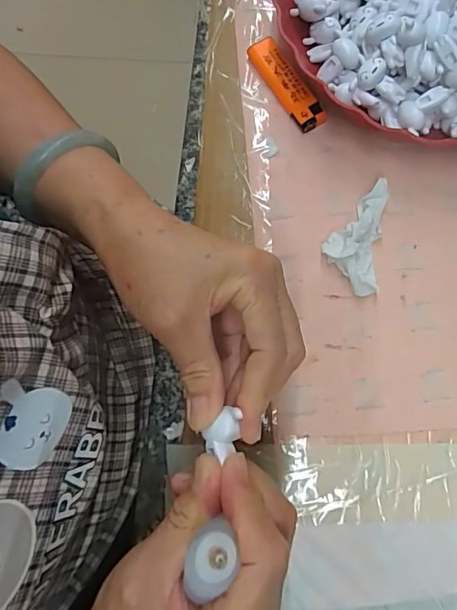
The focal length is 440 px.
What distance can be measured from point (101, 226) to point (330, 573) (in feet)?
0.784

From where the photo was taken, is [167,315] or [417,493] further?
[417,493]

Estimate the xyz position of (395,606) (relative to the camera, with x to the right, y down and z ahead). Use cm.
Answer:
(10.0, 17.1, 28.1)

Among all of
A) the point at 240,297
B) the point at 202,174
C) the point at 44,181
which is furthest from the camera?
the point at 202,174

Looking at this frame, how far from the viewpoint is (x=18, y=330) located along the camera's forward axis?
21.1cm

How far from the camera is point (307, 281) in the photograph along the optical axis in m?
0.302

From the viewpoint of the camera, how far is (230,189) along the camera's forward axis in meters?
0.318

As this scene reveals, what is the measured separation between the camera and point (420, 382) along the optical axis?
290 mm

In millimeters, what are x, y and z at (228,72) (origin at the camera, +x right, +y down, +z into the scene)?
(-1, -183, 326)

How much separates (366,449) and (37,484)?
0.591 feet

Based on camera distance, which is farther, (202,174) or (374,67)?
(202,174)

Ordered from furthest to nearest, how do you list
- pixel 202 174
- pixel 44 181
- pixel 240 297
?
pixel 202 174 → pixel 44 181 → pixel 240 297

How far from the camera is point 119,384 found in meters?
0.329

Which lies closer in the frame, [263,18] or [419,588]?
[419,588]

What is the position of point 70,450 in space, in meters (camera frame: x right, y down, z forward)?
(-0.069, 0.063, 0.231)

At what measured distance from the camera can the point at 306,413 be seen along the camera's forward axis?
0.295 m

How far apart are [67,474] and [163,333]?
0.075 meters

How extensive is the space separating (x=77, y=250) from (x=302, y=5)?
24.7 centimetres

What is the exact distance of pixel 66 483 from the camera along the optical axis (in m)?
0.233

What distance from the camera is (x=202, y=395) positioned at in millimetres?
231

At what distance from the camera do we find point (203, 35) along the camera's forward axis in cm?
33.8

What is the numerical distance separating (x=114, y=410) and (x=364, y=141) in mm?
259

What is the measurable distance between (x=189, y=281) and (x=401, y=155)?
0.197 meters
